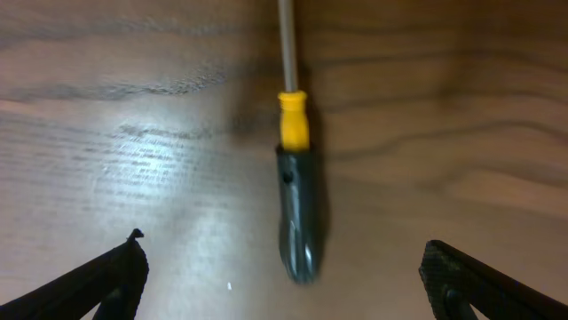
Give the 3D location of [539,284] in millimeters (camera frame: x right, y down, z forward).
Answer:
(159, 77, 177)

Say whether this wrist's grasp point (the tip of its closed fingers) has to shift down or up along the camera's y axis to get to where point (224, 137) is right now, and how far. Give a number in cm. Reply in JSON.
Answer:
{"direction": "up", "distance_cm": 4.5}

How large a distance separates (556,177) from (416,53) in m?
0.102

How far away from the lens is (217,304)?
18.3cm

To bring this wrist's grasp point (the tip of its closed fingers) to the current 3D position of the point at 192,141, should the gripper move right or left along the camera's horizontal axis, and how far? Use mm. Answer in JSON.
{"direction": "left", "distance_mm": 42}

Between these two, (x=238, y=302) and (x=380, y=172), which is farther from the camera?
(x=238, y=302)

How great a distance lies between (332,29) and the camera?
11.6 centimetres

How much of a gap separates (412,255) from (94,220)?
17.9cm

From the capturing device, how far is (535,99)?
0.128 metres

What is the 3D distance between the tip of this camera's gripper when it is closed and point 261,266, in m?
0.080

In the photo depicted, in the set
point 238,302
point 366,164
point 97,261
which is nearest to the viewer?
point 97,261

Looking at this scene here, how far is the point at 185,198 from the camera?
14.9 cm

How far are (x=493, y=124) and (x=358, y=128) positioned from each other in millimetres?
64

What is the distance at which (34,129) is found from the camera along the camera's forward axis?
133 millimetres

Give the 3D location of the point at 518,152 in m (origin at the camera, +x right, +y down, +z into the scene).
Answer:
(0.116, -0.003, 0.139)

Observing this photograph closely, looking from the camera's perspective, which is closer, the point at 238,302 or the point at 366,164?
the point at 366,164

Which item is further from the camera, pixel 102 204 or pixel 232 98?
pixel 102 204

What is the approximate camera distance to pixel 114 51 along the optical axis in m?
0.119

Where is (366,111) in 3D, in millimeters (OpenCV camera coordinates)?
(39, -21, 130)

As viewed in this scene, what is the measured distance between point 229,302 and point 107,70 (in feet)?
0.485

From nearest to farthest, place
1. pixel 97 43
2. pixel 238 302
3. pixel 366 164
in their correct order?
pixel 97 43 → pixel 366 164 → pixel 238 302

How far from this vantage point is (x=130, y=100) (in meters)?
0.127

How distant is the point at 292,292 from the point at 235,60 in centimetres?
13.9

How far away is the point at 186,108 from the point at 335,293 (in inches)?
5.52

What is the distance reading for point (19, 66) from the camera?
121 mm

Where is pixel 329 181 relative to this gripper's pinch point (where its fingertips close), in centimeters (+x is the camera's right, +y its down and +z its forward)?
(2.5, -2.3, 5.1)

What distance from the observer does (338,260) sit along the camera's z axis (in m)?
0.167
